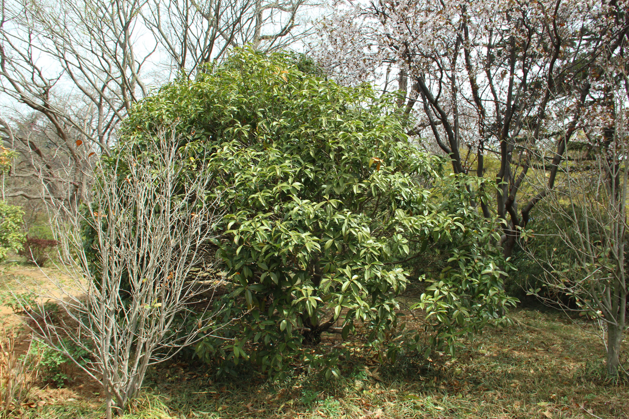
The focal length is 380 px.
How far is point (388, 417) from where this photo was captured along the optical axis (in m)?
2.85

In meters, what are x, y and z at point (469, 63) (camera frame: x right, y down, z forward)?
(2.29, -2.17, 5.62)

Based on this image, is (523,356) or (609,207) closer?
(609,207)

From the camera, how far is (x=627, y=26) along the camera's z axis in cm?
470

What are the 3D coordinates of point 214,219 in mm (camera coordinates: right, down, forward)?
(-848, 87, 3219)

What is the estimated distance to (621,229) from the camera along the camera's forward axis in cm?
319

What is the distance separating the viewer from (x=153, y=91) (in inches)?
182

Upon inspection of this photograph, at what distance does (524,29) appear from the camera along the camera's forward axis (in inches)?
209

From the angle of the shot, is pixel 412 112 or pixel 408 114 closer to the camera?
pixel 408 114

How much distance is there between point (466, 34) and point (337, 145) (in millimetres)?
3757

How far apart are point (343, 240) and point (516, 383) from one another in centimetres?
212

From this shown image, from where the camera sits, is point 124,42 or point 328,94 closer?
point 328,94

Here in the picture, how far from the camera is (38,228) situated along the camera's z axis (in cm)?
1212

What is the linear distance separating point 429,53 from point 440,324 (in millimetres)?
4229

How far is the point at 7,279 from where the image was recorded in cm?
696

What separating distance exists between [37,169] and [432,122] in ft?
17.7

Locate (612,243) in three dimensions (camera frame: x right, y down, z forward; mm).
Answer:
(2511, 288, 3205)

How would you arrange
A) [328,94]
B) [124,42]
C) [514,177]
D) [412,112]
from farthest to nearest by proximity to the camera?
[124,42] > [412,112] > [514,177] > [328,94]

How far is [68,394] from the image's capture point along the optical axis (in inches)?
124

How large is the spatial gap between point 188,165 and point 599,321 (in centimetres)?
390

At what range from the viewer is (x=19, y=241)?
248 inches

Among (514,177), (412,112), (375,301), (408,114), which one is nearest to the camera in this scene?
(375,301)

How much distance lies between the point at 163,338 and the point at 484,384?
282 cm
